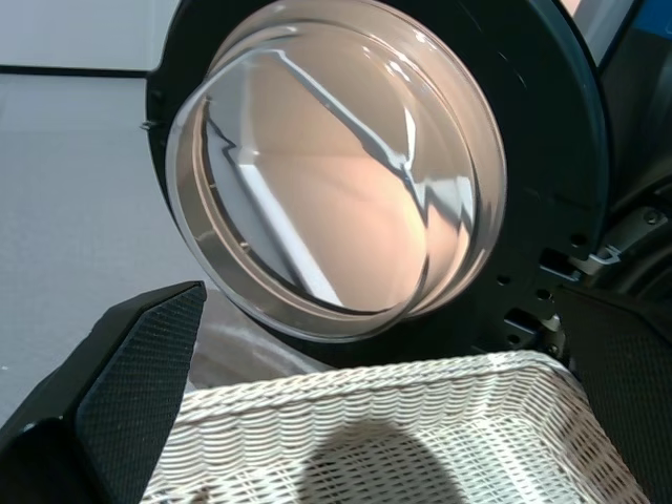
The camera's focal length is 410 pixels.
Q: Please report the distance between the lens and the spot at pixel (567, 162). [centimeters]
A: 26.6 cm
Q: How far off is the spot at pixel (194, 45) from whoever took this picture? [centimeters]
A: 34.3 cm
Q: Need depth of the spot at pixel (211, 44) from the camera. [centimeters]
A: 33.5 cm
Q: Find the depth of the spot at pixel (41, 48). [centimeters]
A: 123.6 cm
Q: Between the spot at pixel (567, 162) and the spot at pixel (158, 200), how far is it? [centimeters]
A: 84.8 cm
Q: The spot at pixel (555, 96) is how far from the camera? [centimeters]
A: 24.8 cm
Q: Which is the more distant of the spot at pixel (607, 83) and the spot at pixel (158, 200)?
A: the spot at pixel (158, 200)
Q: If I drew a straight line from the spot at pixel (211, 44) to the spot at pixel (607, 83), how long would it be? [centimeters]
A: 30.1 cm
